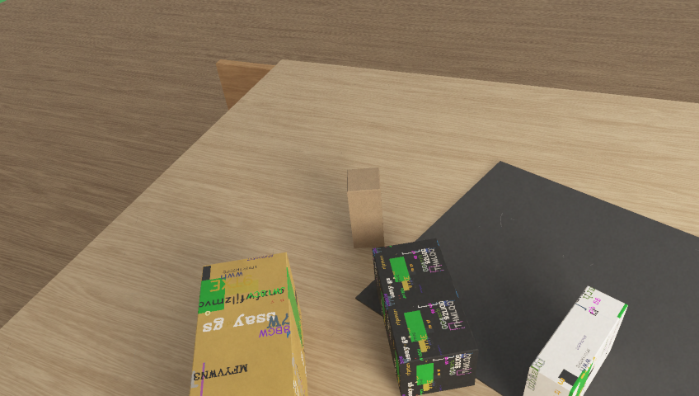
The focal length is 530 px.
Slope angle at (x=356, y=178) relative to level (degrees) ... 0
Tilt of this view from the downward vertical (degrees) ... 50
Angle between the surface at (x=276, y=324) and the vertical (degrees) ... 90
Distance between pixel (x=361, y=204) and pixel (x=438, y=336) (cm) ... 16.3
